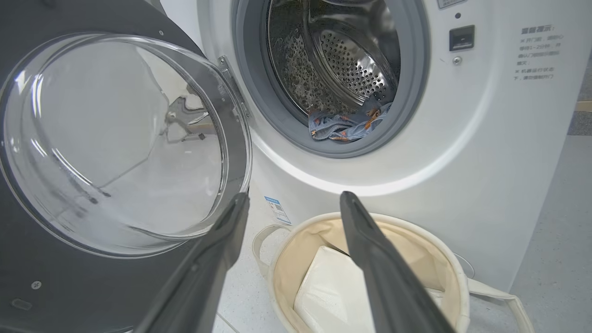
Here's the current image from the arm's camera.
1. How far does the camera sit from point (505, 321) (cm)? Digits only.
43.9
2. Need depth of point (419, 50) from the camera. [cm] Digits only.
27.8
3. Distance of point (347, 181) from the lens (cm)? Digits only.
51.1
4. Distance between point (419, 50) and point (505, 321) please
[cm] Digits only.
54.6
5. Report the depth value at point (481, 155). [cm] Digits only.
29.4
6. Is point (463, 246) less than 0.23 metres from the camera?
No.
